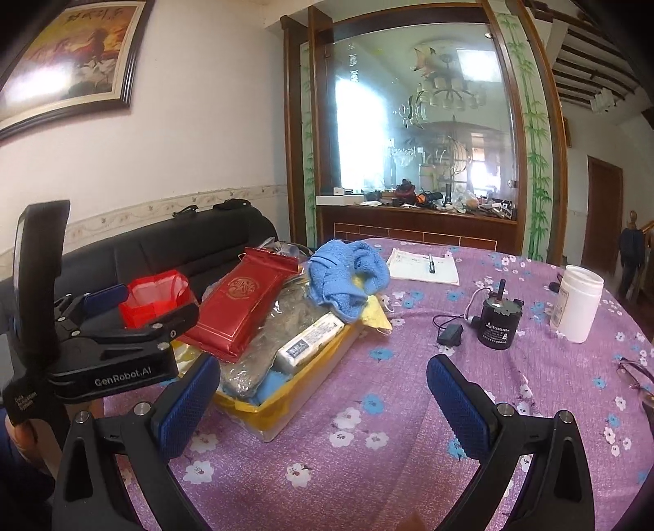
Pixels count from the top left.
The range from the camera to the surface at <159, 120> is 100.0 cm.
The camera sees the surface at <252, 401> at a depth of 18.7 cm.
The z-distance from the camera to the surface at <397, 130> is 130.8 cm.
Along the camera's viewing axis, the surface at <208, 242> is 126.0 cm out.
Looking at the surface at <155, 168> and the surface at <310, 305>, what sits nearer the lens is the surface at <310, 305>.
